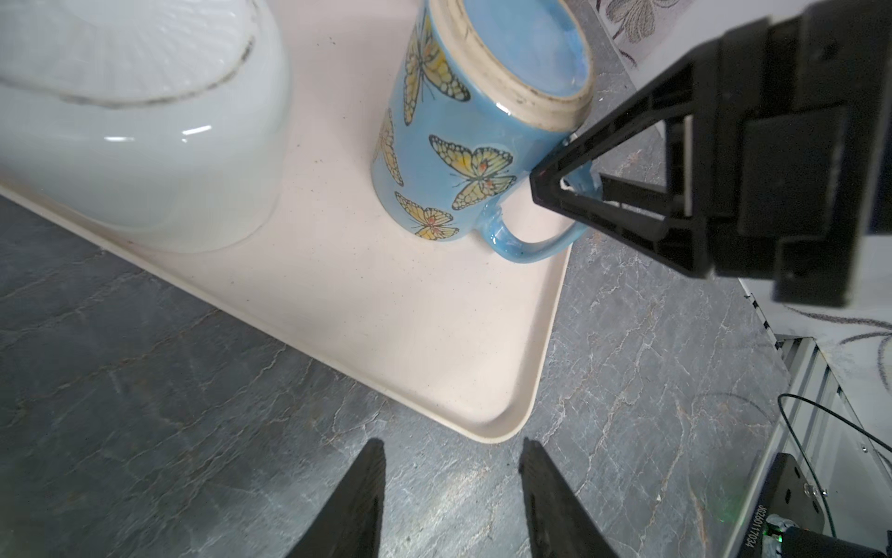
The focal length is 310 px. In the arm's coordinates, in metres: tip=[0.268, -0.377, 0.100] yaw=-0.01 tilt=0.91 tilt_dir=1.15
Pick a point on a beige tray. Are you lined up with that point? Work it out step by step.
Beige tray: pixel (429, 318)
Spot straight below the gripper: (379, 428)
Gap right in the picture ≈ 0.026 m
Gap up in the picture ≈ 0.057 m
Picture right, in the arm's axes = (cos(yaw), sin(yaw)) = (cos(-0.01), sin(-0.01)) = (1.000, -0.010)
Picture up, in the arm's axes = (-sin(yaw), cos(yaw)) = (0.010, 1.000)
Move = gap right * picture right + gap up * picture up = 0.026 * (1.000, -0.010) + 0.057 * (0.010, 1.000) = (0.027, 0.057) m
Target = tip + move = (0.268, -0.377) + (0.027, 0.057) = (0.295, -0.320) m
Distance to move = sqrt(0.027^2 + 0.057^2) = 0.063 m
Lined up (within 0.02 m)? 0.063 >= 0.02, so no
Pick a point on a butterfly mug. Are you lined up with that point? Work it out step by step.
Butterfly mug: pixel (494, 88)
Spot straight below the gripper: (379, 428)
Gap right in the picture ≈ 0.005 m
Gap up in the picture ≈ 0.114 m
Picture right, in the arm's axes = (cos(yaw), sin(yaw)) = (cos(-0.01), sin(-0.01)) = (1.000, -0.010)
Picture up, in the arm's axes = (-sin(yaw), cos(yaw)) = (0.010, 1.000)
Move = gap right * picture right + gap up * picture up = 0.005 * (1.000, -0.010) + 0.114 * (0.010, 1.000) = (0.006, 0.114) m
Target = tip + move = (0.268, -0.377) + (0.006, 0.114) = (0.274, -0.263) m
Distance to move = sqrt(0.006^2 + 0.114^2) = 0.114 m
Lined up (within 0.02 m)? 0.114 >= 0.02, so no
